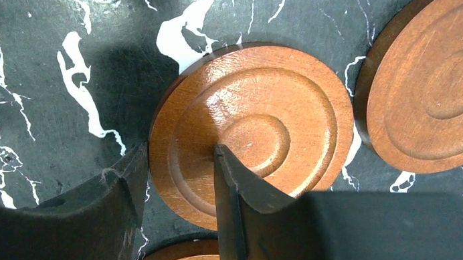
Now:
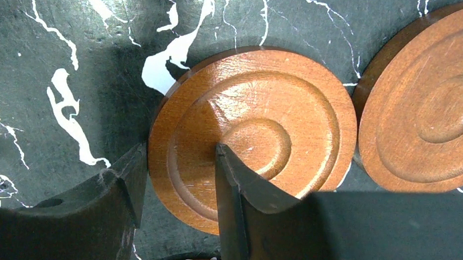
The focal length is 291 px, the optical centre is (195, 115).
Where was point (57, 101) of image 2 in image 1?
[67, 68]
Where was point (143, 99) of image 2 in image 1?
[157, 67]
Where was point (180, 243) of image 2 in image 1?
[188, 222]
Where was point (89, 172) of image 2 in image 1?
[98, 145]
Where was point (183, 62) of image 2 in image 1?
[199, 29]
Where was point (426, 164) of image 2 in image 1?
[435, 140]
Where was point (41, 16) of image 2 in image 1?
out of view
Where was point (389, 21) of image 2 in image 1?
out of view
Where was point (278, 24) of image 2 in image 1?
out of view
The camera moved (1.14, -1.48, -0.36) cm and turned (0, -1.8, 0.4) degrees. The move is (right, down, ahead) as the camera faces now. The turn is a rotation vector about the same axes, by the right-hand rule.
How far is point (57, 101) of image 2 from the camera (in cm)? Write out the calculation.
In image 1: (67, 68)
Lens distortion: small
Corrected for the turn = (67, 68) rotated by (0, 1.8, -0.4) degrees = (77, 69)
Disparity in y = 69 − 101 = -32 px
Pixels from centre = 69 − 115 = -46 px
Depth = (focal length × move down − pixels from centre × move ahead) ÷ disparity = (291 × (-1.48) − (-46) × (-0.36)) ÷ (-32) = (-430.68 − 16.56) ÷ (-32) = -447.24 ÷ (-32) = 14.0 cm
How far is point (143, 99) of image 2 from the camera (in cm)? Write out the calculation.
In image 1: (157, 67)
Lens distortion: small
Corrected for the turn = (157, 67) rotated by (0, 1.8, -0.4) degrees = (166, 67)
Disparity in y = 67 − 99 = -32 px
Pixels from centre = 67 − 115 = -48 px
Depth = (focal length × move down − pixels from centre × move ahead) ÷ disparity = (291 × (-1.48) − (-48) × (-0.36)) ÷ (-32) = (-430.68 − 17.28) ÷ (-32) = -447.96 ÷ (-32) = 14.0 cm
